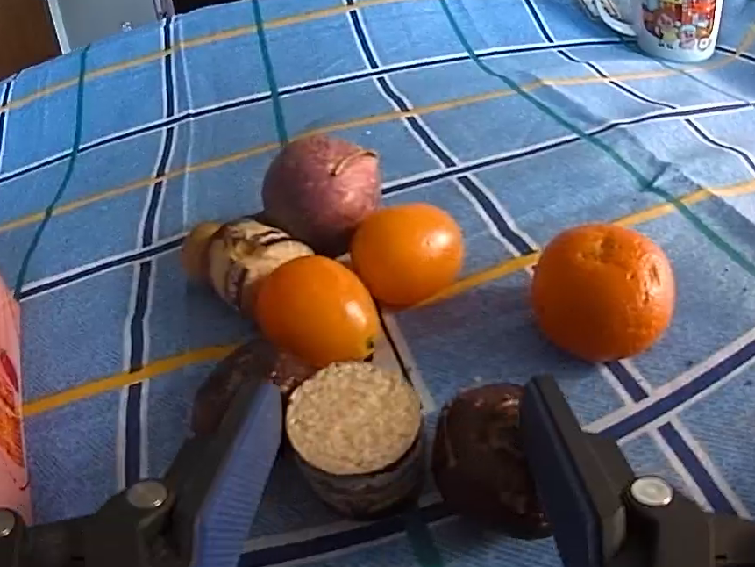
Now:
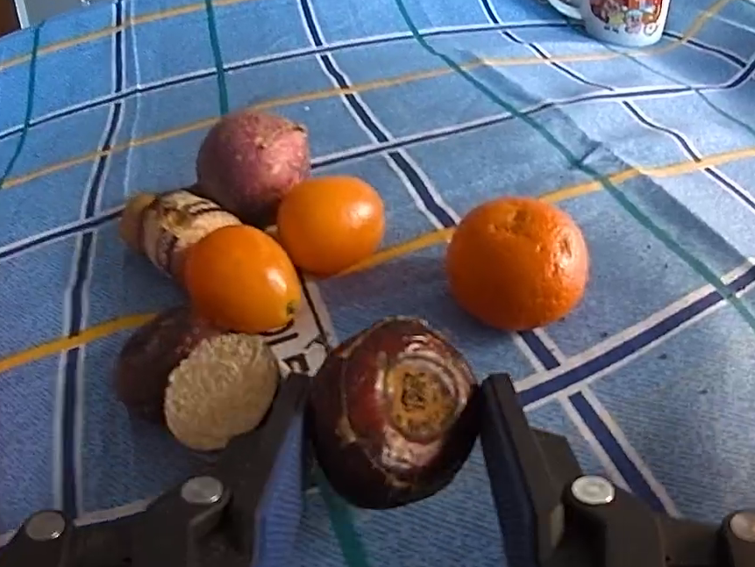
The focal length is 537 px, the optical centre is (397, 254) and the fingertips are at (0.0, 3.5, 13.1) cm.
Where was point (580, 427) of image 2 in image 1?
[671, 459]
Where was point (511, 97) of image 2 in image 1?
[575, 118]
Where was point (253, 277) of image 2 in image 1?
[332, 311]
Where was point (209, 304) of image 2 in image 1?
[284, 338]
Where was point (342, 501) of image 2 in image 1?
[436, 548]
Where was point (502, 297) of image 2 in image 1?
[592, 327]
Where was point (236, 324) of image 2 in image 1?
[314, 360]
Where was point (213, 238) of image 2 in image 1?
[287, 269]
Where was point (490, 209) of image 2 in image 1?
[576, 236]
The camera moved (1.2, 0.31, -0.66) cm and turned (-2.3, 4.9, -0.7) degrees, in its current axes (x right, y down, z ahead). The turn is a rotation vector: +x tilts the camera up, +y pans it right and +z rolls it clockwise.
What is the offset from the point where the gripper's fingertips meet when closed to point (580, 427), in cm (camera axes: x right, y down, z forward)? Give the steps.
Same point in image 1: (671, 459)
Lens distortion: too large to triangulate
Depth by eye ≈ 14.5 cm
Right of the camera ≈ 5.3 cm
Down from the camera ≈ 5.1 cm
Offset = (right, down, depth) - fingertips = (5.3, 5.1, 14.5) - (0.0, 3.5, 13.1) = (5.3, 1.6, 1.4) cm
Between the fingers? no
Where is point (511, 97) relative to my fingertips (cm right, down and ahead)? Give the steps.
Same point in image 1: (575, 118)
Lens distortion: too large to triangulate
Depth by eye ≈ 30.8 cm
Right of the camera ≈ 6.8 cm
Down from the camera ≈ -9.4 cm
Offset = (right, down, depth) - fingertips = (6.8, -9.4, 30.8) - (0.0, 3.5, 13.1) = (6.8, -12.9, 17.7) cm
Between the fingers? no
